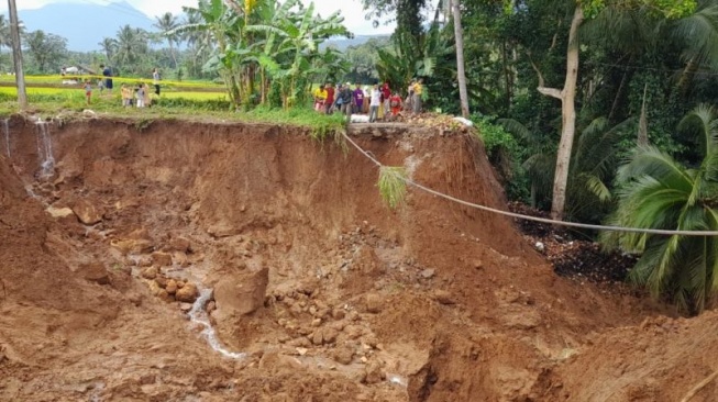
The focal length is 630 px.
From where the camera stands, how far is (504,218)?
48.8ft

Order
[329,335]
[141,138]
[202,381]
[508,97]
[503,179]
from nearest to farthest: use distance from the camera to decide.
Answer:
1. [202,381]
2. [329,335]
3. [141,138]
4. [503,179]
5. [508,97]

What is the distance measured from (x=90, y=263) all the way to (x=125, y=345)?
214cm

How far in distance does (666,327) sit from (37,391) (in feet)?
27.9

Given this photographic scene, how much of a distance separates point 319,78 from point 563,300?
9.71 metres

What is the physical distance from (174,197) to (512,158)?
9.25 m

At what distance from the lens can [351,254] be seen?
1309cm

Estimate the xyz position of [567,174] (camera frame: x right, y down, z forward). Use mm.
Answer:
(5547, -715, 16609)

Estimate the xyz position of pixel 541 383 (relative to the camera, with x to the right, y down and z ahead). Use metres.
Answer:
(2.74, 2.75, 9.38)

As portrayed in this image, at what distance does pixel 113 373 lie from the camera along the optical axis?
28.8 ft

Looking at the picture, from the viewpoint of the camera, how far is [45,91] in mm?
21531

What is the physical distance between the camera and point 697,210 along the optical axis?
1135 centimetres

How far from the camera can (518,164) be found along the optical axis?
57.9ft

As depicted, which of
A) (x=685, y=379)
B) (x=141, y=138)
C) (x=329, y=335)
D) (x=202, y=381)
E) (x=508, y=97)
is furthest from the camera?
(x=508, y=97)

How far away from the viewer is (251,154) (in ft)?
46.2

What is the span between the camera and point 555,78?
763 inches

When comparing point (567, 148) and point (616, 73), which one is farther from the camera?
point (616, 73)

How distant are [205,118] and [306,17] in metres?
3.99

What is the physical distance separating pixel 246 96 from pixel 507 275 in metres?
8.97

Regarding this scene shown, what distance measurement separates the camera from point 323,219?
45.1 ft

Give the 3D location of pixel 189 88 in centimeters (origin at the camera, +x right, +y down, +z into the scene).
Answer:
(-751, -500, 2775)

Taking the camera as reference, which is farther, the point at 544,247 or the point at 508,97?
the point at 508,97
